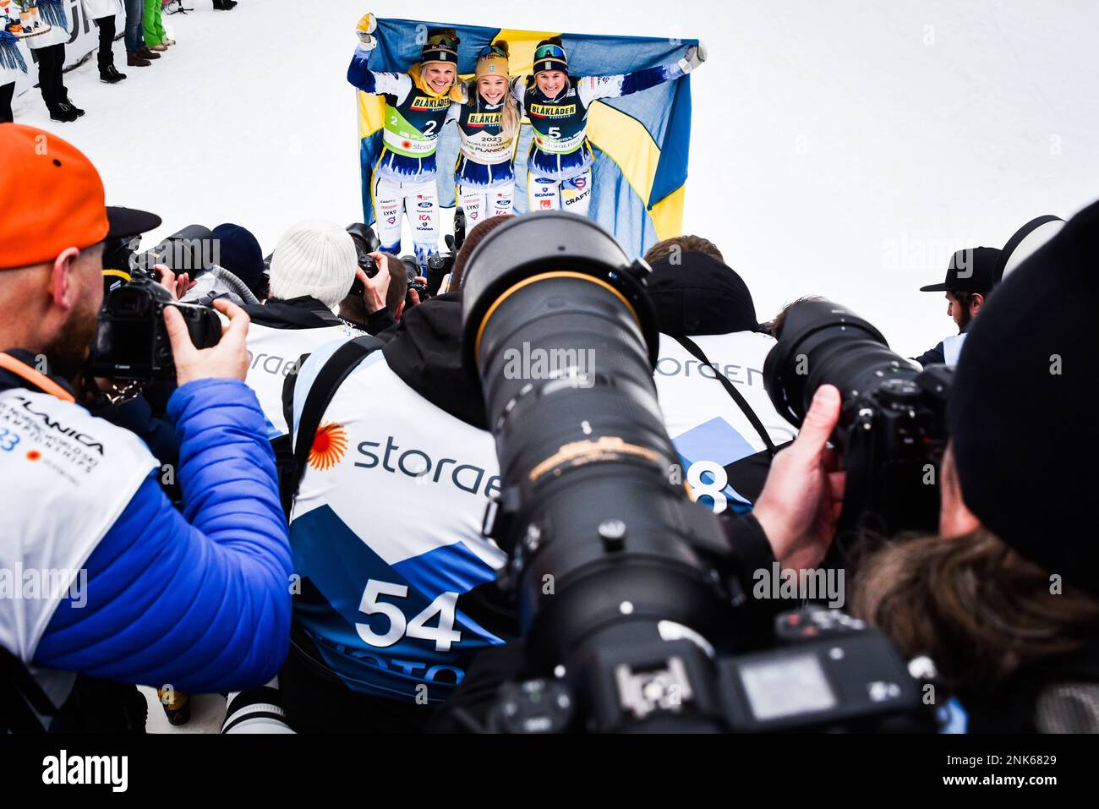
What length does the black baseball cap at [970, 271] have? 25 centimetres
